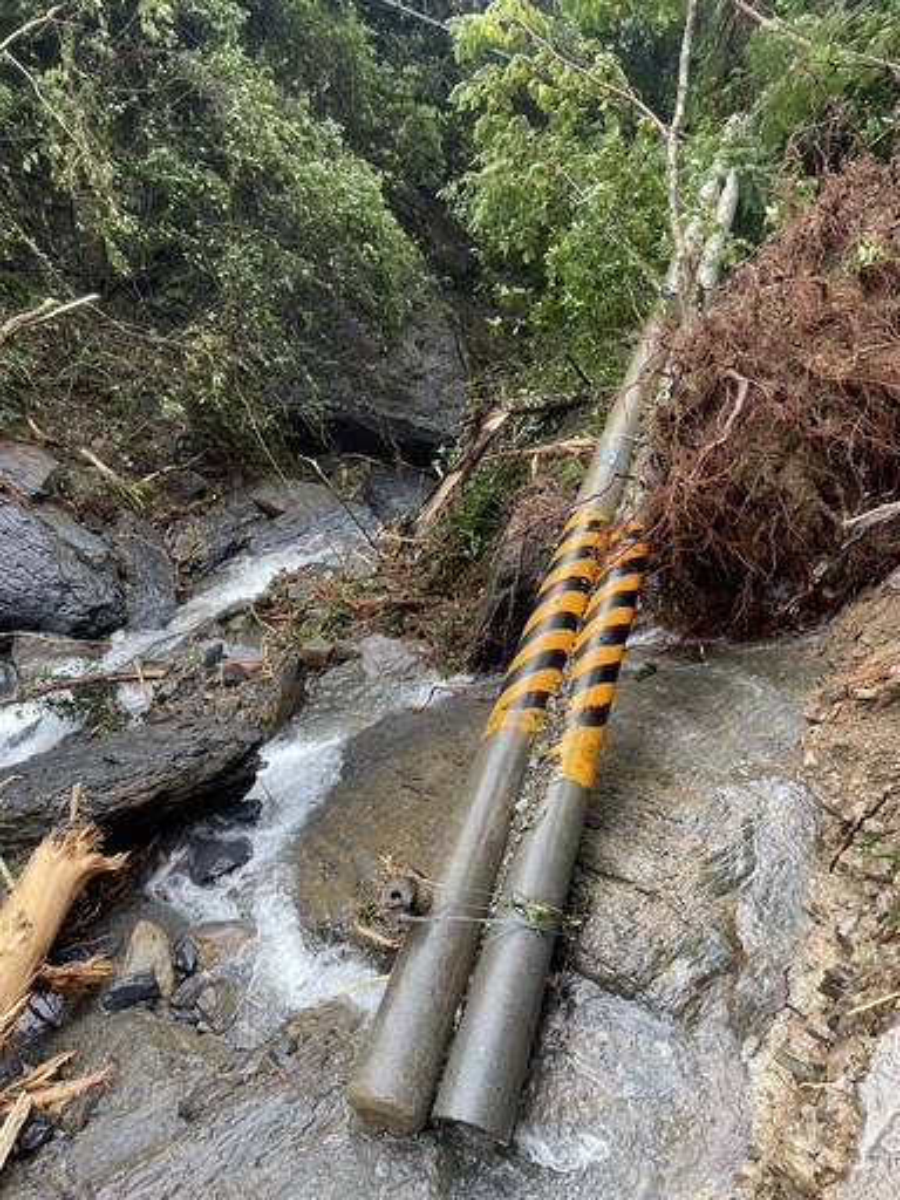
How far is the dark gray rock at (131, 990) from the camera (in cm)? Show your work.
Edges: (101, 999), (157, 982)
True span: about 21.9 cm
Span in pixels = sqrt((157 - 101)^2 + (999 - 982)^2) = 59 px
Focal length: about 770 px
Distance from the camera = focal length * true span / span in pixels = 770 * 21.9 / 59 = 285.8 cm
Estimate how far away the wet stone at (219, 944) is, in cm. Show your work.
Edges: (190, 935), (255, 935)
True span: about 26.4 cm
Span in pixels = 255 - 190 = 65 px
Distance from the camera = focal length * true span / span in pixels = 770 * 26.4 / 65 = 312.7 cm
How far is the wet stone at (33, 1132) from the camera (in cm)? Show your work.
Edges: (41, 1110), (21, 1156)
True span: about 15.6 cm
Span in pixels = sqrt((41 - 21)^2 + (1156 - 1110)^2) = 50 px
Distance from the camera = focal length * true span / span in pixels = 770 * 15.6 / 50 = 240.2 cm
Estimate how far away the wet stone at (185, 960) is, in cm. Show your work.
Edges: (183, 936), (186, 978)
True span: about 16.6 cm
Span in pixels = sqrt((186 - 183)^2 + (978 - 936)^2) = 42 px
Distance from the camera = focal length * true span / span in pixels = 770 * 16.6 / 42 = 304.3 cm
